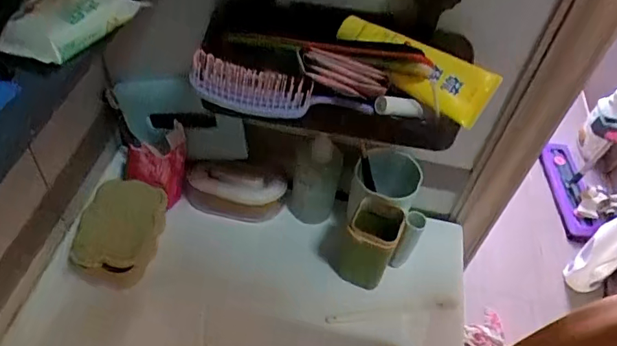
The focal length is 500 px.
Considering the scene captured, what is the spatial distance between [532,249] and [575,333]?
1.387m

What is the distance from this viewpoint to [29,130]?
0.307 meters

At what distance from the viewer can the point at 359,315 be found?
1.950 ft

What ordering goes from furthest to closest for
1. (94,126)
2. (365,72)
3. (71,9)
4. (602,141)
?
1. (602,141)
2. (94,126)
3. (365,72)
4. (71,9)

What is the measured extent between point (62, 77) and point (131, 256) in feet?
0.965

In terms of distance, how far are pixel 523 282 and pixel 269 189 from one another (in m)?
1.348

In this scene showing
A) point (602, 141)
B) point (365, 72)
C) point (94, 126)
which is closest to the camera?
point (365, 72)

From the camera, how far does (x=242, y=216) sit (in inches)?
25.95

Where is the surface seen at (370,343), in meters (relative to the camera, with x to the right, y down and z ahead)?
(0.071, 0.198, 0.588)

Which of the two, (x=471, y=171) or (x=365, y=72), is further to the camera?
(x=471, y=171)

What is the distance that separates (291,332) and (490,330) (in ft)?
3.246

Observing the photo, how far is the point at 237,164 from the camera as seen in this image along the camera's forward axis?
65.8 cm

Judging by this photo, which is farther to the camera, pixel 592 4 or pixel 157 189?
pixel 157 189

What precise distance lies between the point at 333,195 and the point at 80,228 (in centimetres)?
30.9

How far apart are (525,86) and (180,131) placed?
405 millimetres

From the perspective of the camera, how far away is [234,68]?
1.481 ft

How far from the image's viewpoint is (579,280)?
1402mm

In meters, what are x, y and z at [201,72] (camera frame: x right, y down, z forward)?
(-0.094, -0.087, 0.438)

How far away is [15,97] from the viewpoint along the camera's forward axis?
309mm

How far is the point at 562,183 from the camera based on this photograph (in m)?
1.581

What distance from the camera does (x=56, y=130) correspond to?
1.876 feet

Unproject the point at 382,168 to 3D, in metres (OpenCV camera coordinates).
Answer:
(0.094, -0.006, 0.637)

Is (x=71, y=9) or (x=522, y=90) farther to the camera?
(x=522, y=90)
